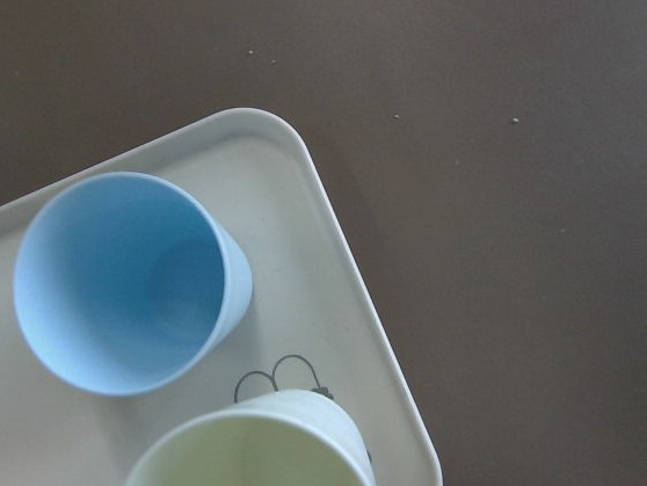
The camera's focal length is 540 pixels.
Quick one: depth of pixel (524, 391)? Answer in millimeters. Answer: 250 millimeters
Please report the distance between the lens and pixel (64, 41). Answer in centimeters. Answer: 28.8 centimeters
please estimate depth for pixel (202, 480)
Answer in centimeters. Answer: 21.0 centimeters
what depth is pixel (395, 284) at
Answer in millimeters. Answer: 261 millimeters
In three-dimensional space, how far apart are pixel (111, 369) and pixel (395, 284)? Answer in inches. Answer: 5.2 inches
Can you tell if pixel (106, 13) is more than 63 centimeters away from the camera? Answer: no
